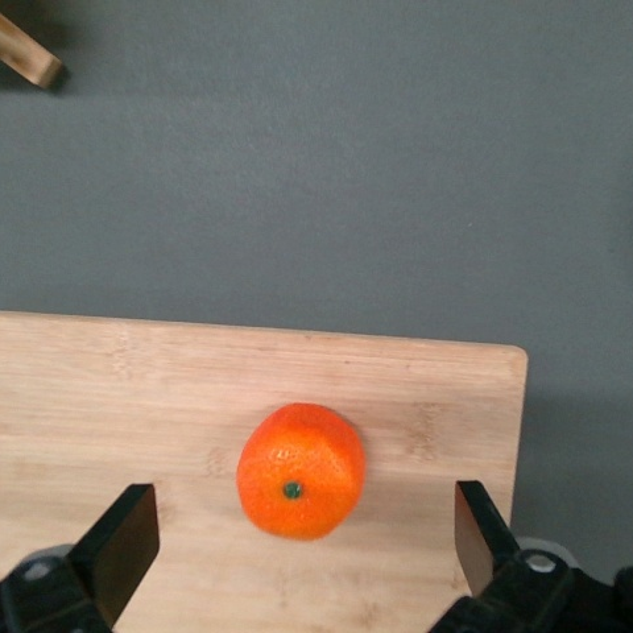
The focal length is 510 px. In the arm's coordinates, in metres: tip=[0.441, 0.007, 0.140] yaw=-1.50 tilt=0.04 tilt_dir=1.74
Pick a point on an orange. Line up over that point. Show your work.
Orange: at (301, 471)
Going straight down, the gripper lands at: (329, 417)
Error right in the image ≈ -0.012 m
Error up in the image ≈ -0.020 m
Image right, in the arm's axes = (cos(yaw), sin(yaw)) = (cos(-1.50), sin(-1.50)) = (0.071, -0.997)
Image up, in the arm's axes = (-sin(yaw), cos(yaw)) = (0.997, 0.071)
Move = error right · image right + error up · image up = -0.012 · (0.071, -0.997) + (-0.020) · (0.997, 0.071) = (-0.021, 0.011) m
Target = tip + move = (0.441, 0.007) + (-0.021, 0.011) = (0.420, 0.018) m
Length of the move = √((-0.021)² + 0.011²) = 0.024 m
Lined up before moving (within 0.02 m)? 0.024 ≥ 0.02, so no
